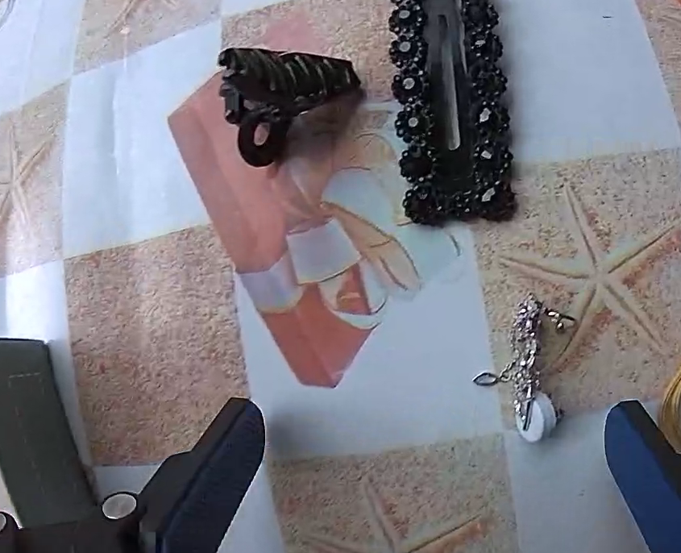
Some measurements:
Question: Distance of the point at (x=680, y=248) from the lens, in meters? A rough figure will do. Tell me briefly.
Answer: The z-distance from the camera to the point at (x=680, y=248) is 0.11m.

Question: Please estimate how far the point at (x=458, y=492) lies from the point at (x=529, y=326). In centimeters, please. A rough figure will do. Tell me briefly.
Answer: The real-world distance between the point at (x=458, y=492) and the point at (x=529, y=326) is approximately 5cm.

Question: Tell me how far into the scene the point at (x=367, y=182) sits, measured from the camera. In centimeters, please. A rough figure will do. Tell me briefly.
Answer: The estimated depth of the point at (x=367, y=182) from the camera is 13cm.

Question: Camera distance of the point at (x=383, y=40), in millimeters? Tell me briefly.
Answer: The camera is separated from the point at (x=383, y=40) by 131mm.

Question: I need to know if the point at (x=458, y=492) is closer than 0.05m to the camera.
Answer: No.

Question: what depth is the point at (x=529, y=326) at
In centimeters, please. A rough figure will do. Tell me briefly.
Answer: The z-distance from the camera to the point at (x=529, y=326) is 12cm.

